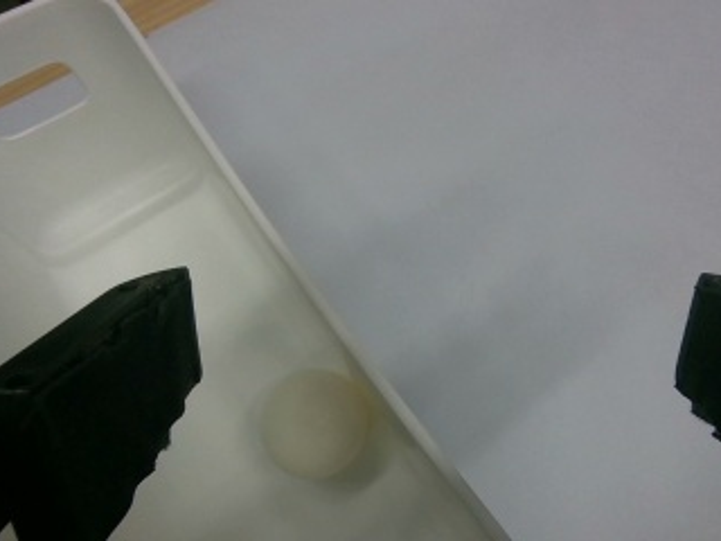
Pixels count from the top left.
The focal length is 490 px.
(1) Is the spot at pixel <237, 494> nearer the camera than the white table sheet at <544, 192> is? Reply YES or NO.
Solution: YES
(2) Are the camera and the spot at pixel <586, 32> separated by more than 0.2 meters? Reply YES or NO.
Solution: YES
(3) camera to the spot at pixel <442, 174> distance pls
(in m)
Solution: 0.253 meters
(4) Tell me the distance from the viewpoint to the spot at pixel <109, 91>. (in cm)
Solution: 21.9 centimeters
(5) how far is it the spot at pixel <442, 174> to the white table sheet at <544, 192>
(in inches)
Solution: 2.1 inches
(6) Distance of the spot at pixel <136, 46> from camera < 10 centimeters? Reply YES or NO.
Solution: NO
